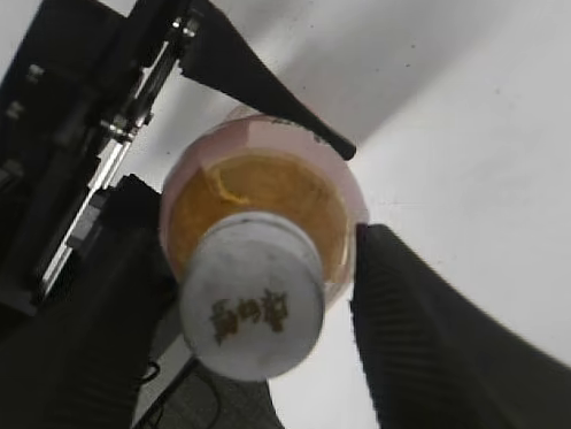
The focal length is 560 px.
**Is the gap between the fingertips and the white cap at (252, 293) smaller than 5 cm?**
yes

